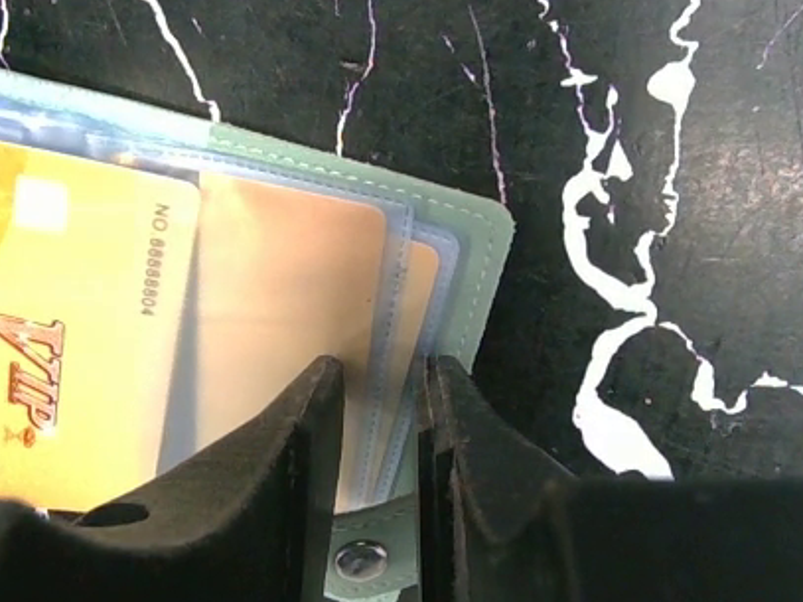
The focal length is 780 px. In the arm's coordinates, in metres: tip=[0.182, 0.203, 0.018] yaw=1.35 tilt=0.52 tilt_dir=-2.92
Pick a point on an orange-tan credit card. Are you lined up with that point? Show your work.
Orange-tan credit card: pixel (48, 259)
Going straight down, the gripper lands at: (380, 363)
Gap right in the picture ≈ -0.062 m
Gap up in the picture ≈ 0.020 m
Picture right, in the arm's axes = (cos(yaw), sin(yaw)) = (cos(1.35), sin(1.35)) = (0.219, 0.976)
Picture up, in the arm's axes = (-sin(yaw), cos(yaw)) = (-0.976, 0.219)
Move = gap right * picture right + gap up * picture up = -0.062 * (0.219, 0.976) + 0.020 * (-0.976, 0.219) = (-0.033, -0.056) m
Target = tip + move = (0.182, 0.203) + (-0.033, -0.056) = (0.149, 0.147) m
Distance to move = sqrt((-0.033)^2 + (-0.056)^2) = 0.065 m
Lined up (within 0.02 m)? 0.065 >= 0.02, so no
